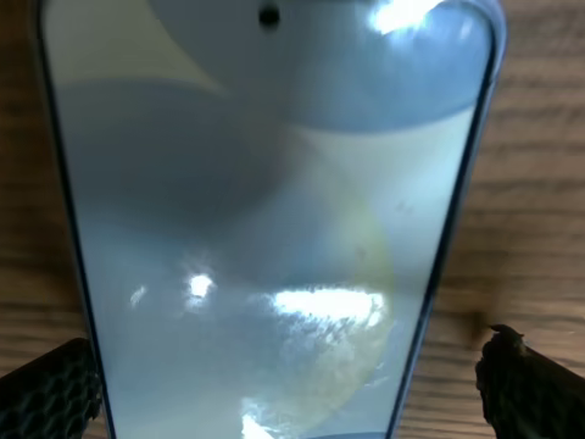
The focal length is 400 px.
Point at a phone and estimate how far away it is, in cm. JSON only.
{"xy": [267, 121], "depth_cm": 7.0}
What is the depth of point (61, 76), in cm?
6.6
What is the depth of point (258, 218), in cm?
7.8
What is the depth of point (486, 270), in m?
0.093
